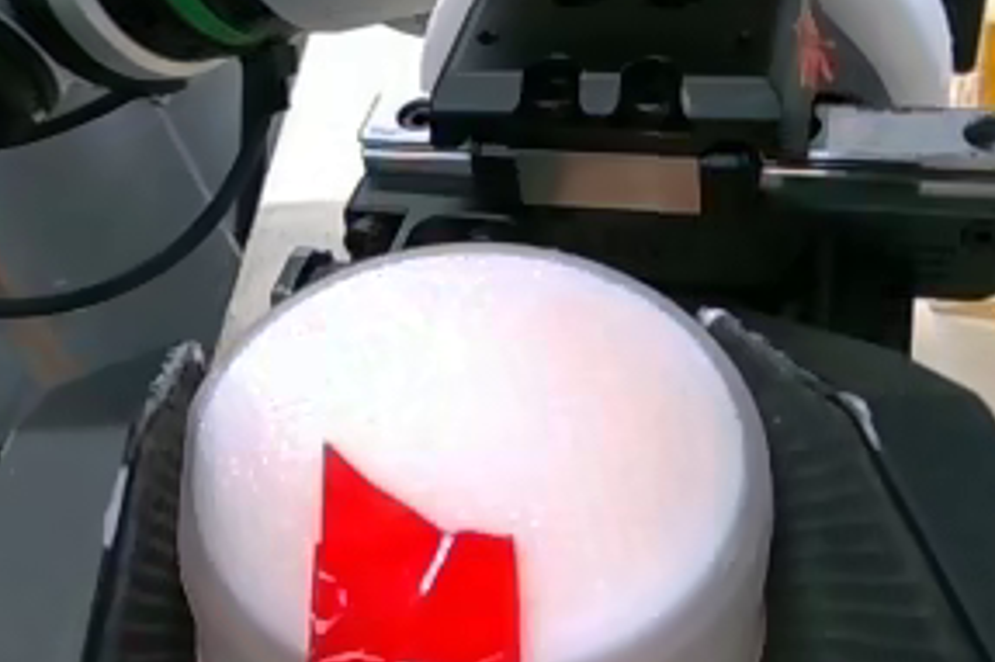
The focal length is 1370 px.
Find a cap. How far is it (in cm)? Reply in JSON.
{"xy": [476, 525], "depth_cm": 7.7}
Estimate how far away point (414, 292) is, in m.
0.092
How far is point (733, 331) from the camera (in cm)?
9.4
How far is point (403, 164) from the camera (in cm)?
14.9
